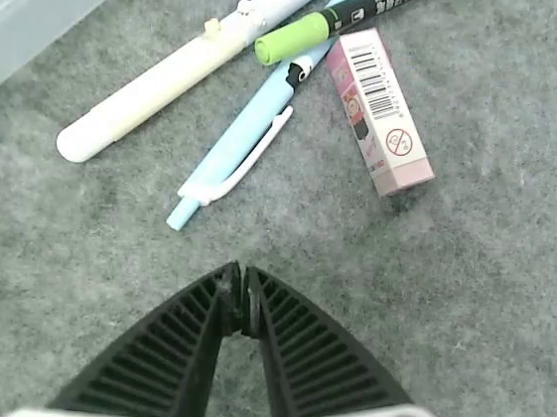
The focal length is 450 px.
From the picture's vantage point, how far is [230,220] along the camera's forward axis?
15.3 centimetres

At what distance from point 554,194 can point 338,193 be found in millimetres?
95

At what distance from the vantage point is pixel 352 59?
161 millimetres

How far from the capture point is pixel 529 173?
0.609ft

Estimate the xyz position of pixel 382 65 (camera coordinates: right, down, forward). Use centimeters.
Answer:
(3.8, -5.2, 16.2)

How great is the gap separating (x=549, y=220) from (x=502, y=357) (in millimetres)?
60

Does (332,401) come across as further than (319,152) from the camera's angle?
No

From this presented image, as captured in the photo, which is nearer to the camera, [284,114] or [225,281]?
[225,281]

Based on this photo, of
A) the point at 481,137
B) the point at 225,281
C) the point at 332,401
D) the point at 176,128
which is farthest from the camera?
the point at 481,137

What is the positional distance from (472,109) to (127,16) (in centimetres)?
13.8

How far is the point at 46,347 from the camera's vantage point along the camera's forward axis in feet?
0.435

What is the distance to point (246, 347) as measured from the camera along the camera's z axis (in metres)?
0.145

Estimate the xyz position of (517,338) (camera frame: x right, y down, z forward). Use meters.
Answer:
(0.090, 0.049, 0.170)

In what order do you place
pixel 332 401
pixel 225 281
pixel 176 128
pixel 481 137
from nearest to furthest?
pixel 332 401, pixel 225 281, pixel 176 128, pixel 481 137

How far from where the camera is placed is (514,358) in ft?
0.552

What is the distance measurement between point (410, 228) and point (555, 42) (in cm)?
11.8

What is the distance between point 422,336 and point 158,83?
0.416ft

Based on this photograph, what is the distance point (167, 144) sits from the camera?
0.501 ft

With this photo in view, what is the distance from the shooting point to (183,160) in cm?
15.3

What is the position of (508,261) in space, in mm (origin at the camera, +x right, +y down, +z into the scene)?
(90, 21, 175)

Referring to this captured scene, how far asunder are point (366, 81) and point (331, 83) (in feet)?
0.056

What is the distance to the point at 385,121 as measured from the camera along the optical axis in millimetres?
159

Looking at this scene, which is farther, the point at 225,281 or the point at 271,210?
the point at 271,210
